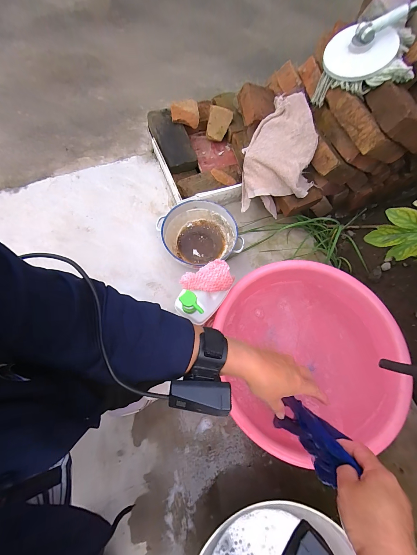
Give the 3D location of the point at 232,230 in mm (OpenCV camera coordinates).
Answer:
(79, -159, 832)

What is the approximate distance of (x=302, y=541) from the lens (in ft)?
0.682

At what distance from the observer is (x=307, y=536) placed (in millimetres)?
208

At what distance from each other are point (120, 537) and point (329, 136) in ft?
3.773

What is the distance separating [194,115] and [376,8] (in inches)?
23.18

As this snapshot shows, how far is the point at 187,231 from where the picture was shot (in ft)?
2.858

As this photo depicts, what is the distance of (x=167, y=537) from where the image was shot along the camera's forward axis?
1.843ft

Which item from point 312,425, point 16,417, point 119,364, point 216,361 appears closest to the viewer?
point 16,417

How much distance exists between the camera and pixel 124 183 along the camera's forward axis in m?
0.938

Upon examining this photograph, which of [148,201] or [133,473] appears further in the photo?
[148,201]

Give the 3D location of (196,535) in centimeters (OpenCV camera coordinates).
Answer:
(-2.7, 58.3, 56.1)

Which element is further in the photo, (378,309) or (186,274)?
(378,309)

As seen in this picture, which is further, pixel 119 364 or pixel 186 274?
pixel 186 274

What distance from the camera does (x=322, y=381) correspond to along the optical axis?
0.602m

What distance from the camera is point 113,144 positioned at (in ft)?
3.292

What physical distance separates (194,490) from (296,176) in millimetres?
833

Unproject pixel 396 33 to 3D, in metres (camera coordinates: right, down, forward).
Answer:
(0.459, -0.594, 0.606)

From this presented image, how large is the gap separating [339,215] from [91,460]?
1.074 metres

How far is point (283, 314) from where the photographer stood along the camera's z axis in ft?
2.198

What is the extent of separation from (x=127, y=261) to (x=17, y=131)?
71.0 centimetres

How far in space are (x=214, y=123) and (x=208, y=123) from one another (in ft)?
0.096

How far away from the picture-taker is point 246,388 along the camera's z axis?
58.7cm

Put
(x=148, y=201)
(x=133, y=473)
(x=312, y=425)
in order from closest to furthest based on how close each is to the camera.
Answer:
(x=312, y=425), (x=133, y=473), (x=148, y=201)
